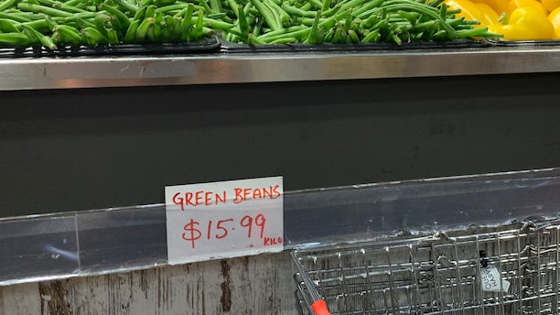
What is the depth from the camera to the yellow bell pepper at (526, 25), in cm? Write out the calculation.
Opposite edges: (489, 27), (552, 24)
True span across the line of sight ≈ 14.6 cm
Span in the image = √((552 - 489)² + (27 - 24)²) = 63 px
Focal length ≈ 580 px
Distance = focal length × true span / span in the image = 580 × 14.6 / 63 = 134.4 cm
